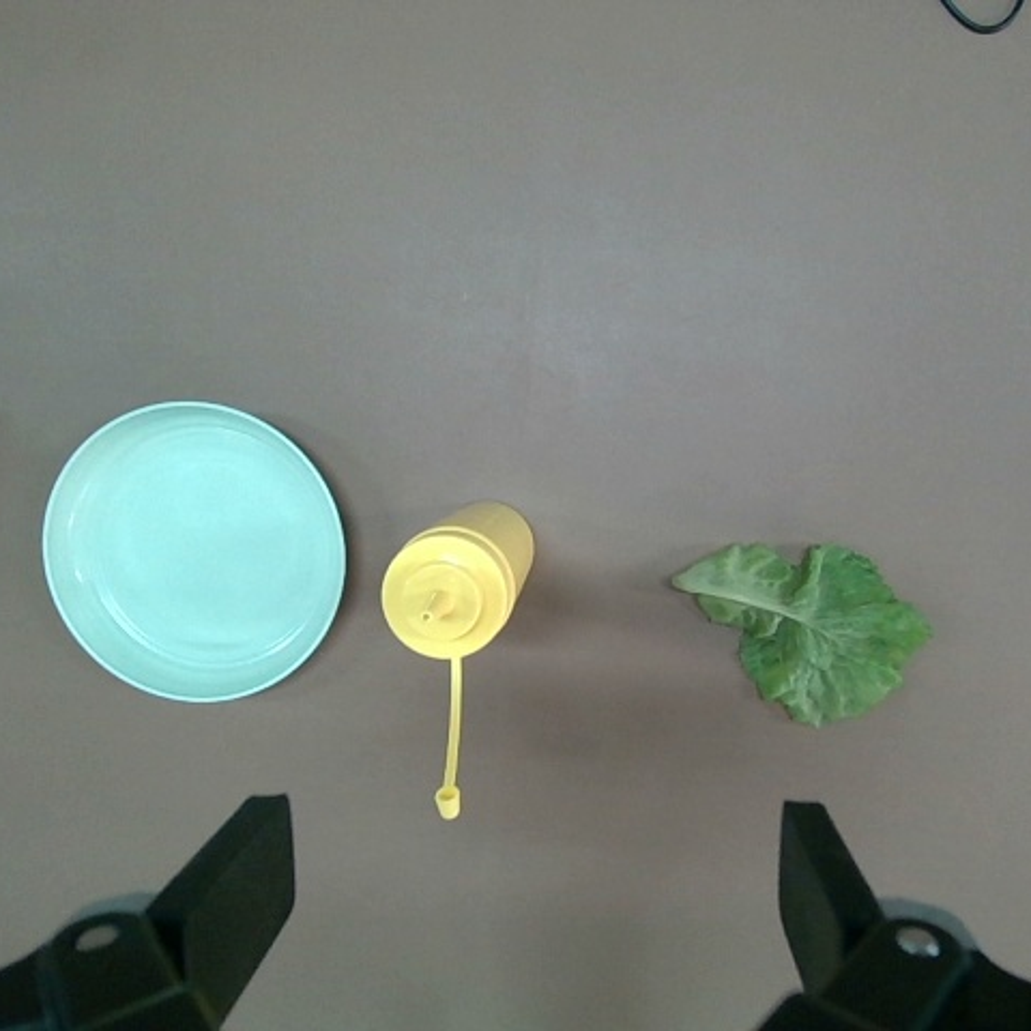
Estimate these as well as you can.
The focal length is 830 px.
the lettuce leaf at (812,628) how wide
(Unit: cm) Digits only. 11.3
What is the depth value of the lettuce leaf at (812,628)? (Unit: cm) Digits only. 55.0
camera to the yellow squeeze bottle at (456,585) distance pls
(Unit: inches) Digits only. 15.7
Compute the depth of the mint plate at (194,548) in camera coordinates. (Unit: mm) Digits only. 557
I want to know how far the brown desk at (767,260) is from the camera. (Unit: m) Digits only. 0.542
